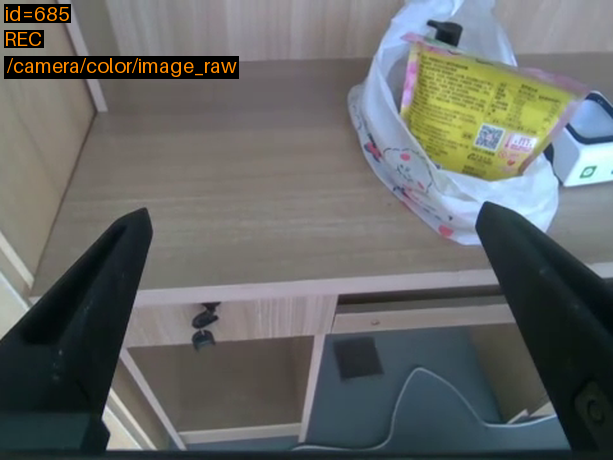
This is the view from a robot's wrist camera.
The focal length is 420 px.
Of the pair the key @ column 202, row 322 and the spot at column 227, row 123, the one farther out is the spot at column 227, row 123.
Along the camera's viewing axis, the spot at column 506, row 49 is 51.7 cm out.
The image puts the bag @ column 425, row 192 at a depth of 43.0 cm.
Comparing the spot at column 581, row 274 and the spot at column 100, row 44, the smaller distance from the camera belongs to the spot at column 581, row 274.
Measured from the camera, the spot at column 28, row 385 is 7.0 cm away.
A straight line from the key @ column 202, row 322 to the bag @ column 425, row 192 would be 26.3 cm long.
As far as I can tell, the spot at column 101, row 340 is 9.3 cm from the camera.
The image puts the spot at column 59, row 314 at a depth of 8.8 cm.
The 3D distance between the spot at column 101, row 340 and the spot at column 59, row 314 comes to 1.1 cm.
